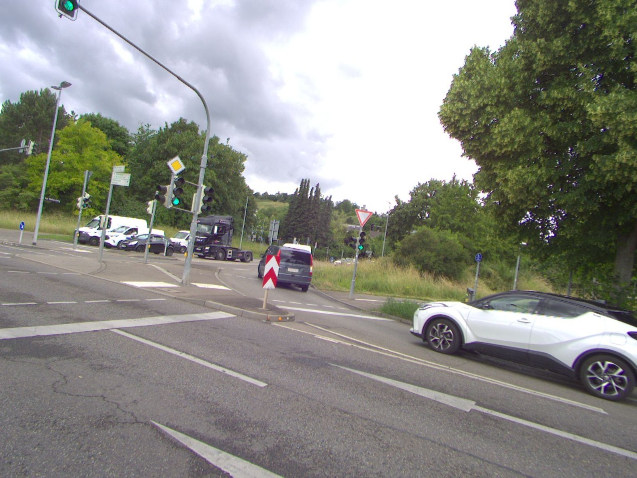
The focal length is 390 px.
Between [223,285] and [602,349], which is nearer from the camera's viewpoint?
[602,349]

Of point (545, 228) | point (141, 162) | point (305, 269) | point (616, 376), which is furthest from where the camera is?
point (141, 162)

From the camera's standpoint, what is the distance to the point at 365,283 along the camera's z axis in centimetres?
2238

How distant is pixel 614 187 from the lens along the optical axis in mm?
9820

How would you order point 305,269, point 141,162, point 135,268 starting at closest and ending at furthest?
point 135,268, point 305,269, point 141,162

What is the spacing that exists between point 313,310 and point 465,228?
83.2 feet

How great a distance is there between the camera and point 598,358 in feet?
21.5

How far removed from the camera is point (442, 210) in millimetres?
37137

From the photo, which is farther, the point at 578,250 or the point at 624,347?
the point at 578,250

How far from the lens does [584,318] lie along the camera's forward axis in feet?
22.7

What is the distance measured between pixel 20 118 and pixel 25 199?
1052cm

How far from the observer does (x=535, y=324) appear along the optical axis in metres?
7.15

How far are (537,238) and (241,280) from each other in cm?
1173

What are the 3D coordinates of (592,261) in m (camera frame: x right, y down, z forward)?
(7.91, 0.64, 11.84)

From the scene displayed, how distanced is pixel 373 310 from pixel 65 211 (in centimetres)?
4690

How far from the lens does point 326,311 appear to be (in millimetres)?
12081

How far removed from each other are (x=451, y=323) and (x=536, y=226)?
6016mm

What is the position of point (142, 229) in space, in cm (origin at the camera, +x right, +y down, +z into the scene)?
(-1418, -74, 3089)

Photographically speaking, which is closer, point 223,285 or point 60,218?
point 223,285

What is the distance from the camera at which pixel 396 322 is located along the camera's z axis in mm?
12537

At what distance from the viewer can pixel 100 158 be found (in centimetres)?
4892

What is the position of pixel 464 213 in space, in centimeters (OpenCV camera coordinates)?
(1256, -212, 3479)

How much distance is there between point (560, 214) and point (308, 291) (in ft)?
33.8
